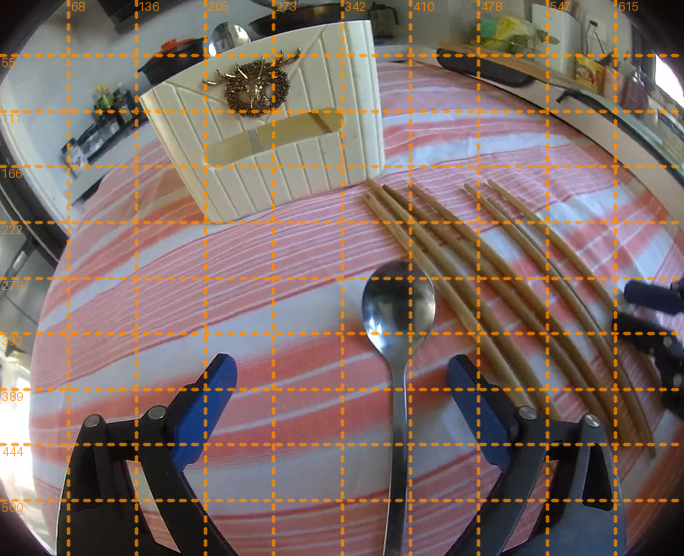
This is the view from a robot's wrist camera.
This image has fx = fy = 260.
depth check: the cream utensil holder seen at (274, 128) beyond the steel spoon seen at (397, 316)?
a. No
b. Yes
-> b
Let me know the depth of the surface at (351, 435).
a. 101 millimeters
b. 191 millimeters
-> a
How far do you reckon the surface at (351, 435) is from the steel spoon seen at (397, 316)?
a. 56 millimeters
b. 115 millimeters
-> a
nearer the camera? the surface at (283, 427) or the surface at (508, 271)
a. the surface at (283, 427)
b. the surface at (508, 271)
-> a
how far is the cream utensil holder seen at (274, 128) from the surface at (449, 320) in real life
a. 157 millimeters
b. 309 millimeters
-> a
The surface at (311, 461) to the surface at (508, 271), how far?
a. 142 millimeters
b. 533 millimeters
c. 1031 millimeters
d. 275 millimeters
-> a
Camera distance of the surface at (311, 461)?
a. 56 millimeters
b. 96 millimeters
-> b
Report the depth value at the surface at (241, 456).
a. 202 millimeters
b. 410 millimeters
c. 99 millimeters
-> c
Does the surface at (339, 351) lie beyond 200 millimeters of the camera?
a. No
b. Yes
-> a
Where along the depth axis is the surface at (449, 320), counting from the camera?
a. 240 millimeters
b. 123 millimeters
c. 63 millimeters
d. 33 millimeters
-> b
